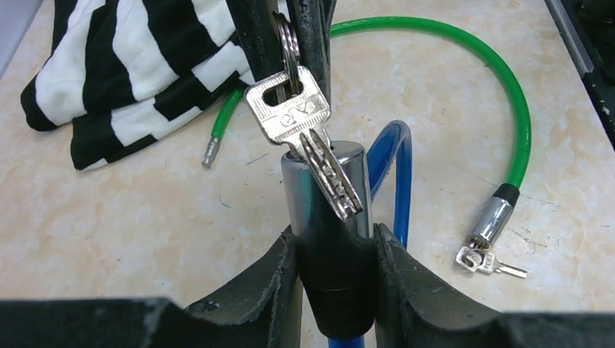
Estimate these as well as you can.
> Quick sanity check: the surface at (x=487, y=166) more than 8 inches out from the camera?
Yep
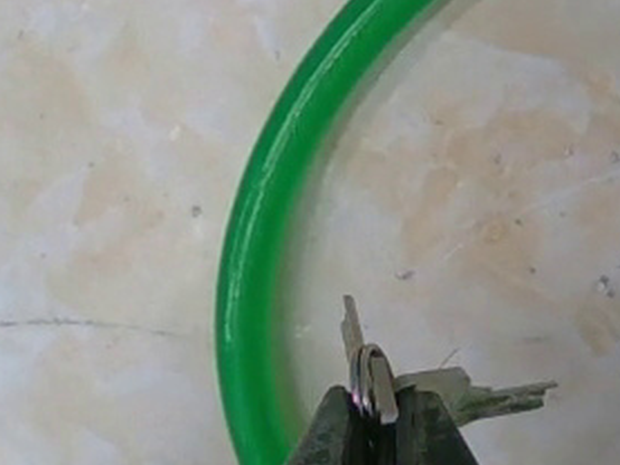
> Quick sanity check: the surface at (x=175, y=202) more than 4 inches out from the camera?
Yep
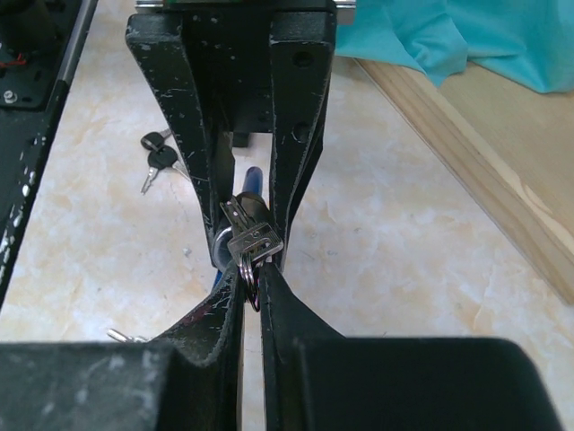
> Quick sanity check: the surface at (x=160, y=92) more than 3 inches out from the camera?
Yep
